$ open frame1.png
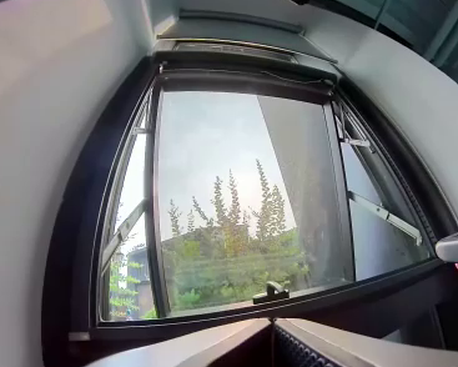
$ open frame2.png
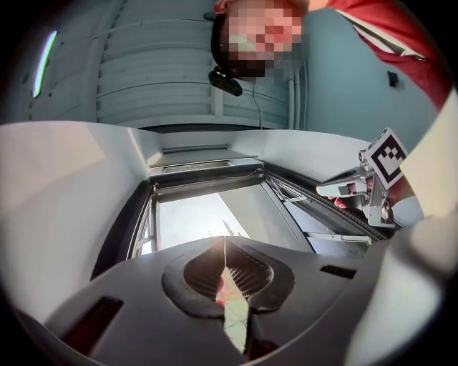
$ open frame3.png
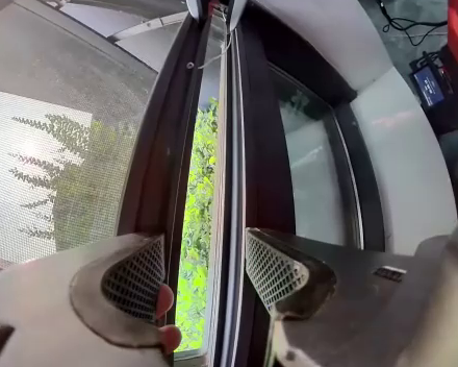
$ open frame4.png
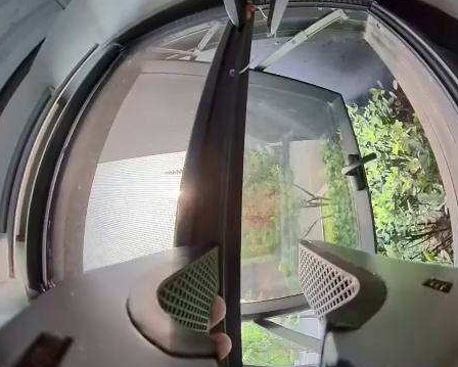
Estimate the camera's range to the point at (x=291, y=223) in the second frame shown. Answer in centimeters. 52.4 cm
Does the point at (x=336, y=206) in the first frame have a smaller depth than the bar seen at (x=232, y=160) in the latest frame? no
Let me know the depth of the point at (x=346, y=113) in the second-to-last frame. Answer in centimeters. 62.4 cm
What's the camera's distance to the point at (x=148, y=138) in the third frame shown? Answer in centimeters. 11.4 cm
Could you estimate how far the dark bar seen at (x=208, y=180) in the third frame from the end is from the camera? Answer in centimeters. 57.0 cm
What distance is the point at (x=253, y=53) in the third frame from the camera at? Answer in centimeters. 23.9 cm
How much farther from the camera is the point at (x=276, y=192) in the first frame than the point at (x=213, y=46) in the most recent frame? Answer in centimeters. 25.4 cm
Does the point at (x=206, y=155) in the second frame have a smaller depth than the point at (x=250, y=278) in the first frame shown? no
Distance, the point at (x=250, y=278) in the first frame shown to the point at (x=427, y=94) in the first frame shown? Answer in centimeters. 77.3 cm
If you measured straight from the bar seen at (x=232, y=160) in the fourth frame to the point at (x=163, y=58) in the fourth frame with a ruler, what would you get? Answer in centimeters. 53.0 cm
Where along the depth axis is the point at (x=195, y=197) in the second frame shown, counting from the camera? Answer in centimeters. 57.5 cm
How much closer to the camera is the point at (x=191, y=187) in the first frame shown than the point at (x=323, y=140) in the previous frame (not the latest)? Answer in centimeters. 10.2 cm
